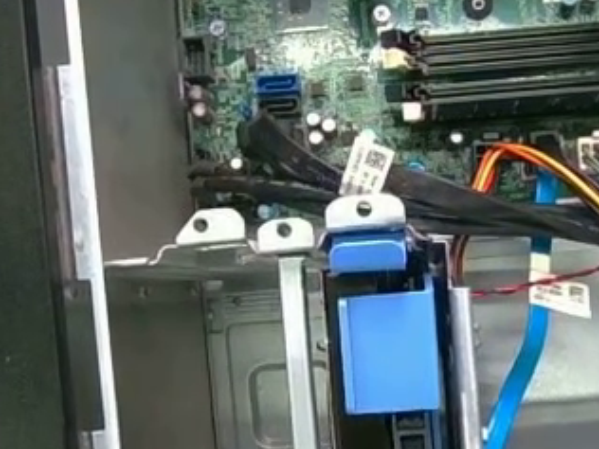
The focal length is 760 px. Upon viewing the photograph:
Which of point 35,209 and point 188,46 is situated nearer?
point 35,209

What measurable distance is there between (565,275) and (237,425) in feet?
0.509

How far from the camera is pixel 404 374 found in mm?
162

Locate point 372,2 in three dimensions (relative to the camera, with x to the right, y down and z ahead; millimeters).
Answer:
(30, -89, 314)

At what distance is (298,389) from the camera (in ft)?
0.551

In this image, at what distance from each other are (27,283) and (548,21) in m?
0.231

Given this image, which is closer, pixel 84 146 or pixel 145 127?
pixel 84 146

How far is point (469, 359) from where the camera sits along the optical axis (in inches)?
6.72

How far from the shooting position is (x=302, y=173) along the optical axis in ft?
0.828

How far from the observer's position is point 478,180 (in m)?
0.263

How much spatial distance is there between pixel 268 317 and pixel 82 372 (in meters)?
0.165

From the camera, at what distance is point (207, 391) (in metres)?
0.316

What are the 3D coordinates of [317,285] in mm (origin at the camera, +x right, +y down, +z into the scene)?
(4, 14, 173)

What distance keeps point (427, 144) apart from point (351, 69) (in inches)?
1.70

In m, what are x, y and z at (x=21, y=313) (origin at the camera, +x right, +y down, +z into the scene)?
(-0.055, 0.018, 0.159)

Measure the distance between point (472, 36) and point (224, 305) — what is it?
0.150 metres

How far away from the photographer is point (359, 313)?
0.164m

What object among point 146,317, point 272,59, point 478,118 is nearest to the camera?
point 146,317

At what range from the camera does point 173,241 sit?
0.270 meters

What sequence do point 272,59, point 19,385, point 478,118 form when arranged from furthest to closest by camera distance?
point 272,59, point 478,118, point 19,385

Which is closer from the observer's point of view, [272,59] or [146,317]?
[146,317]

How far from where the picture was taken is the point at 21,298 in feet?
0.523

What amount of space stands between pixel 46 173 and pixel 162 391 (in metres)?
0.112
